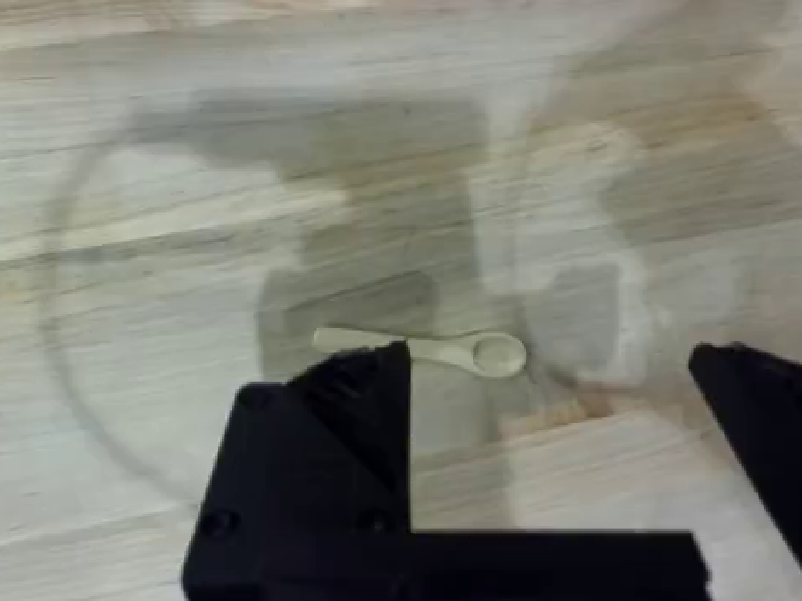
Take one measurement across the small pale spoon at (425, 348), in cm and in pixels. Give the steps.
Real size ≈ 11.3 cm
Edges: (313, 338), (525, 357)
Size in pixels = √((525 - 313)² + (357 - 338)²) = 213 px
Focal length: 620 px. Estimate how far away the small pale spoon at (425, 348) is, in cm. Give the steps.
Distance = focal length × real size / size in pixels = 620 × 11.3 / 213 = 32.9 cm
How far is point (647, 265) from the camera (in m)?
0.34
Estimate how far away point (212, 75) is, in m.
0.29
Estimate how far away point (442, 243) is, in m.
0.32
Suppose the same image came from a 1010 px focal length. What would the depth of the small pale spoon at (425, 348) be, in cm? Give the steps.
Distance = focal length × real size / size in pixels = 1010 × 11.3 / 213 = 53.6 cm
